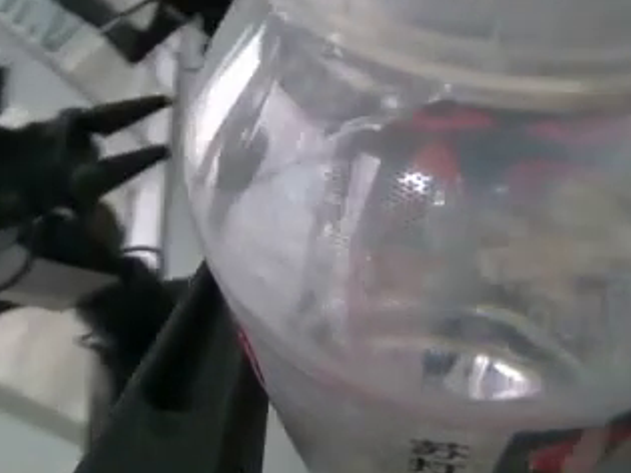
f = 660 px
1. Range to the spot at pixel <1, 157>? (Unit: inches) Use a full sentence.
The camera is separated from the spot at pixel <1, 157> by 19.8 in.
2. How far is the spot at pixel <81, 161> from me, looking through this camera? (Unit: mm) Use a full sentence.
In camera coordinates, the spot at pixel <81, 161> has a depth of 513 mm.
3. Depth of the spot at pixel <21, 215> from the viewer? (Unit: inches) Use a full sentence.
The camera sees the spot at pixel <21, 215> at a depth of 20.1 in.
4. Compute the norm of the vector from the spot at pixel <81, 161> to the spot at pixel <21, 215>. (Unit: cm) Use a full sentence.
Measured in 3D, the distance from the spot at pixel <81, 161> to the spot at pixel <21, 215> is 5.9 cm.
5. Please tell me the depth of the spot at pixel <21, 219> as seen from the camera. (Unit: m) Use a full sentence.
Seen from the camera, the spot at pixel <21, 219> lies at a depth of 0.510 m.
